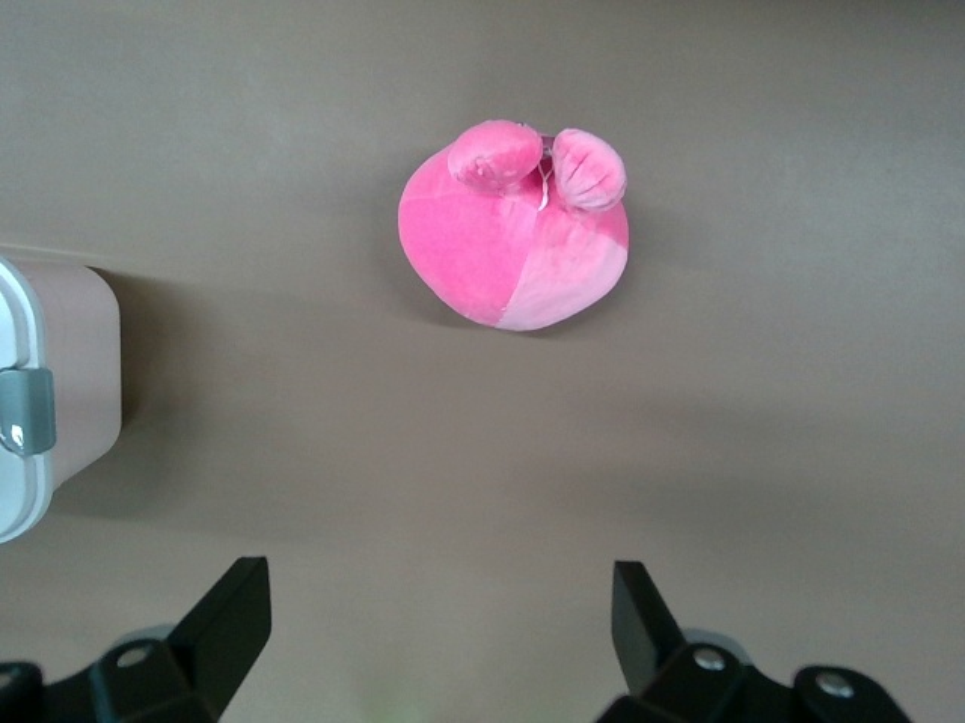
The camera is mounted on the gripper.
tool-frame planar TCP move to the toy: Right: 3.3 centimetres / up: 12.3 centimetres.
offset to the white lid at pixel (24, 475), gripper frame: Left: 33.7 centimetres / down: 5.7 centimetres / forward: 27.4 centimetres.
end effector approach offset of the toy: 25.1 centimetres.
